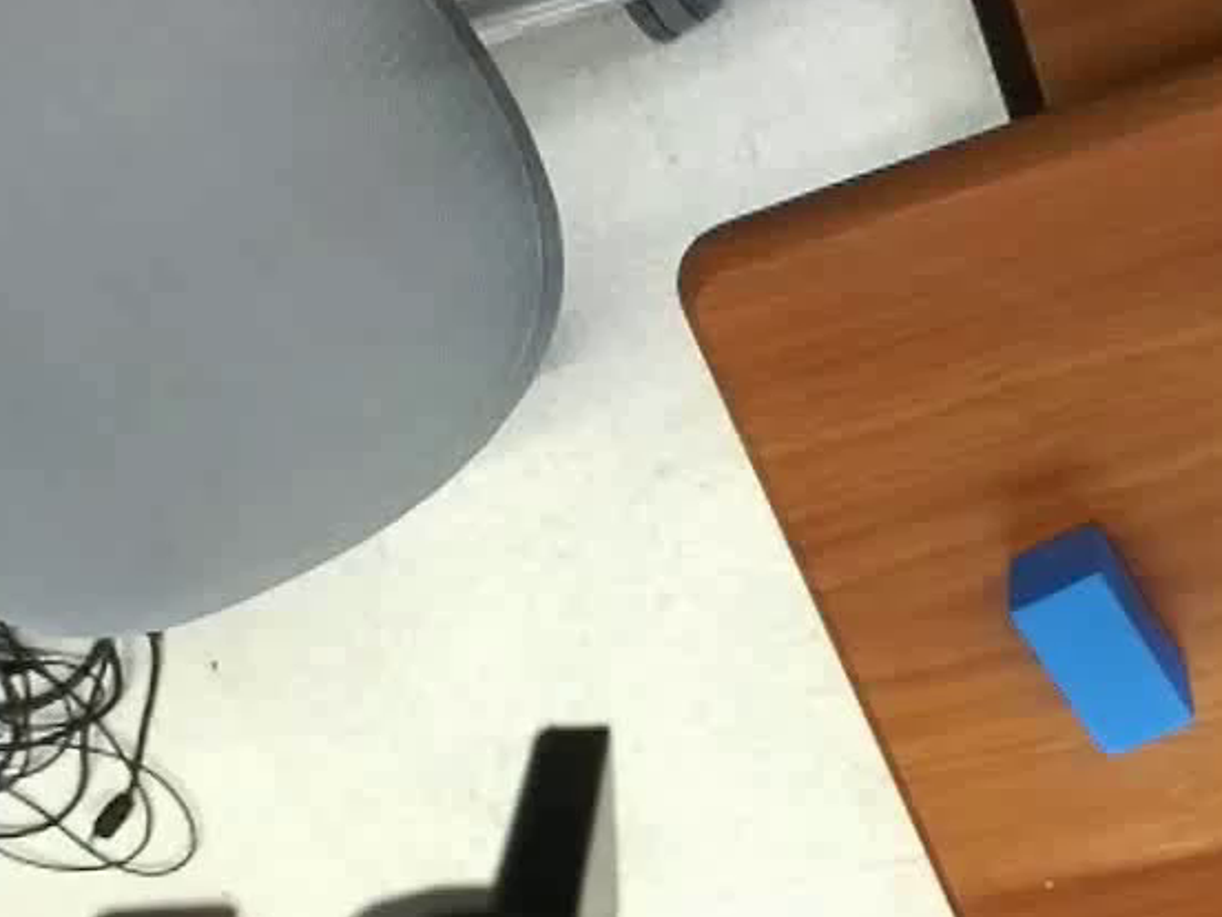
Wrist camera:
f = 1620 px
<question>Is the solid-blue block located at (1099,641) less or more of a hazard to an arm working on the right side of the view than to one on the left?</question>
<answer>more</answer>
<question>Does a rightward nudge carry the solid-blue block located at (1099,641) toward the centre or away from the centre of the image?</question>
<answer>away from the centre</answer>
